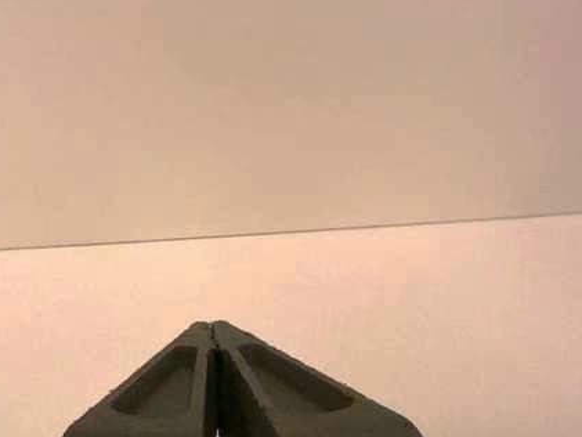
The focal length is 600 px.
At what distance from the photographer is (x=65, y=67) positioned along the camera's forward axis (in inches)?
21.64

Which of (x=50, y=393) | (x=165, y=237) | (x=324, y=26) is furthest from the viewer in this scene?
(x=165, y=237)

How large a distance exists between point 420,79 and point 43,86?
1.277ft

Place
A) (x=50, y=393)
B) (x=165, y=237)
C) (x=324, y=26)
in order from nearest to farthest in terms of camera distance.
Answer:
(x=50, y=393) → (x=324, y=26) → (x=165, y=237)

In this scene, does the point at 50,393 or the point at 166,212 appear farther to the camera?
the point at 166,212

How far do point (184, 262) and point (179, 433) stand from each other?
608 millimetres

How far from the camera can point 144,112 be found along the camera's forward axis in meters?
0.60

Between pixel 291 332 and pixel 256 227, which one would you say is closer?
pixel 291 332

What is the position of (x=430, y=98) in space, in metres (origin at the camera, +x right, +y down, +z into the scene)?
(0.145, -0.128, 0.692)

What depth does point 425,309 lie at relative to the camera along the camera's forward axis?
2.224ft

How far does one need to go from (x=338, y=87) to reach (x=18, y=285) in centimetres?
40.3

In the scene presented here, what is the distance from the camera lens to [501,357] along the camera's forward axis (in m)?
0.64

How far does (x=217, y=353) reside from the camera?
0.12 meters

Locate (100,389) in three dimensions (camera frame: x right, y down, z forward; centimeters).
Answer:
(-17.7, 16.0, 53.2)

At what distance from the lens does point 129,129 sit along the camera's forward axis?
1.994 ft

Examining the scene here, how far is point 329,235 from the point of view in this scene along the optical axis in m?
0.75

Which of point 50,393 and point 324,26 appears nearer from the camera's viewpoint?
point 50,393

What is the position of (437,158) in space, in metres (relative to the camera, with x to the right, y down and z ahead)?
(0.165, -0.069, 0.746)

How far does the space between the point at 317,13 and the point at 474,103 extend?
22.2 cm

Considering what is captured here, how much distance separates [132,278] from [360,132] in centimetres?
30.0

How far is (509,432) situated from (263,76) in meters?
0.40

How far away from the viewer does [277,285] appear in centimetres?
67.4

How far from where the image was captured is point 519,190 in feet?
2.67
